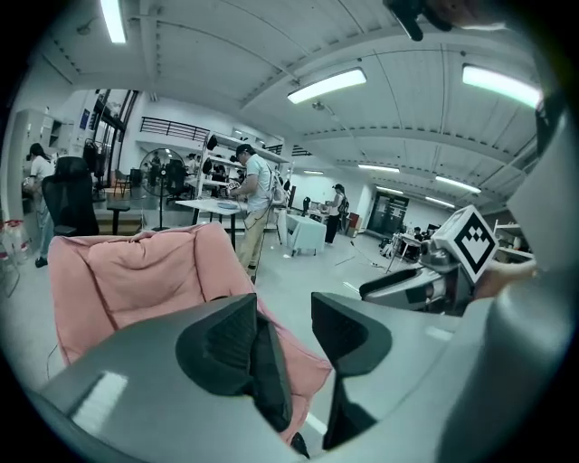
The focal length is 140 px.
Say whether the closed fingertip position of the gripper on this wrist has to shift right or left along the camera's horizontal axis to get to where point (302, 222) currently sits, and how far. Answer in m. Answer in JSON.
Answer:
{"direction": "right", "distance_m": 0.260}

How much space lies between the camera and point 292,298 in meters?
1.395

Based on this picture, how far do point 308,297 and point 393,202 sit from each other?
5316mm

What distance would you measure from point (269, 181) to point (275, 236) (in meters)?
1.967

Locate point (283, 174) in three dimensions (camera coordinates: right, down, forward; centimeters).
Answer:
(-8.0, -137.4, 332.1)

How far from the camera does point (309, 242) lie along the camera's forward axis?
97.87 inches

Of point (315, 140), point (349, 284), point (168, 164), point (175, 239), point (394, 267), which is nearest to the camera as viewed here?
point (175, 239)

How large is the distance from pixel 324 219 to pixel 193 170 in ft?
13.479

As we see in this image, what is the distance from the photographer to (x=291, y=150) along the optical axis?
11.667 ft

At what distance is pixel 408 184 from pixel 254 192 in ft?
19.313

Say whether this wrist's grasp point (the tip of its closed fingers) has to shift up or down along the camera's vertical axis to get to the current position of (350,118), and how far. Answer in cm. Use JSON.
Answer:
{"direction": "up", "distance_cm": 226.0}

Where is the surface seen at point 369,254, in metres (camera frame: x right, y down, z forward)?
(2.294, 0.712, 3.408)

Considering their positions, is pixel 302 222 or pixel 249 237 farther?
pixel 302 222

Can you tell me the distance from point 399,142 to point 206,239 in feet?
12.534

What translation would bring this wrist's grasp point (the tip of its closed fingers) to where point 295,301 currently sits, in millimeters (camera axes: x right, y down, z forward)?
(85, 730, 1252)

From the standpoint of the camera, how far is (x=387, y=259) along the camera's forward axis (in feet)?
11.045

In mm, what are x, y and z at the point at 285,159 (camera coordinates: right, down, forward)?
(-31, -1622, 2978)

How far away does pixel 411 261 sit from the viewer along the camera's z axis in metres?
3.301

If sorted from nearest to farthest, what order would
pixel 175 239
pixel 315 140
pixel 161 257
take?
pixel 161 257
pixel 175 239
pixel 315 140

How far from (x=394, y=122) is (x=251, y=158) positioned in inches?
105.30

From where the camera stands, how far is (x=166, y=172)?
2.277 metres

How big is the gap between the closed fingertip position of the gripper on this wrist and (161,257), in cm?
48.2

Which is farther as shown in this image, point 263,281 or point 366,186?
point 366,186

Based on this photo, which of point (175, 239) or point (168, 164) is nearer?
point (175, 239)

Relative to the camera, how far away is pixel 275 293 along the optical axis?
4.660 ft

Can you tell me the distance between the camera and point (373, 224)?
5.035 meters

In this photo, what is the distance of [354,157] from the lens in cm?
394.3
